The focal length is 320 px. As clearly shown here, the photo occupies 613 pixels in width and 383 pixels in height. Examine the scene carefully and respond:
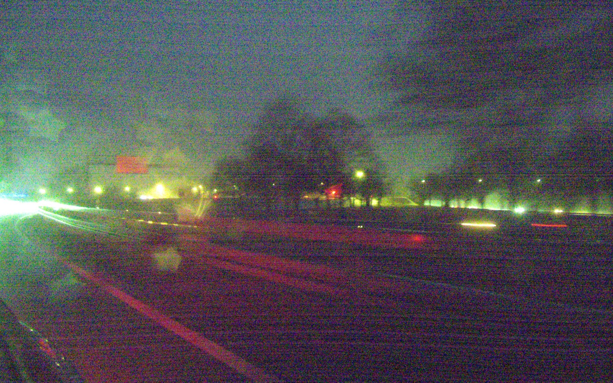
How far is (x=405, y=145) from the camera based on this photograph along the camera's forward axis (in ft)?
27.6

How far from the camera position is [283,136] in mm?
40620

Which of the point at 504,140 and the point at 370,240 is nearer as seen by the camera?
the point at 504,140

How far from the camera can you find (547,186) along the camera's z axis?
4365 centimetres

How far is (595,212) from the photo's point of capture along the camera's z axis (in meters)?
41.1

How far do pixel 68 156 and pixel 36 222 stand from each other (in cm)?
2776

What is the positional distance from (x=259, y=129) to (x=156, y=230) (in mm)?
22252

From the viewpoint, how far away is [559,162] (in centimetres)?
3207

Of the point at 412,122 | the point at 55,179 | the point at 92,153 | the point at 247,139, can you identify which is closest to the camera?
the point at 412,122

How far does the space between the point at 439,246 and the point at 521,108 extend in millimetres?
5318

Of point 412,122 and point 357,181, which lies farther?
point 357,181

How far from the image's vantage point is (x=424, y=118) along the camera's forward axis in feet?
31.3

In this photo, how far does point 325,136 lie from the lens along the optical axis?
3640 centimetres

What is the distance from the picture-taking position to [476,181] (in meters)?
53.9

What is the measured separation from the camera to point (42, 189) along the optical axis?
60.7m

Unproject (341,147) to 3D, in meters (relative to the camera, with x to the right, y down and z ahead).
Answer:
(4.94, -5.16, 39.93)

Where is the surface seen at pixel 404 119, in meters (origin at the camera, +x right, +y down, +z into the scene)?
(2.85, -1.90, 8.82)

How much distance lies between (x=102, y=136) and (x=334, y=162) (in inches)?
1246

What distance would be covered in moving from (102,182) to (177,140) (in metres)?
11.4

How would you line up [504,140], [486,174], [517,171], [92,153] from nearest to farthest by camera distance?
[517,171]
[504,140]
[92,153]
[486,174]

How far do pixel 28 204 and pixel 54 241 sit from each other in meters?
45.5

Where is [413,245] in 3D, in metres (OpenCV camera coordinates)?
(4.08, 1.94, 11.59)

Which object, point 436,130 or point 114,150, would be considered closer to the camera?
point 436,130
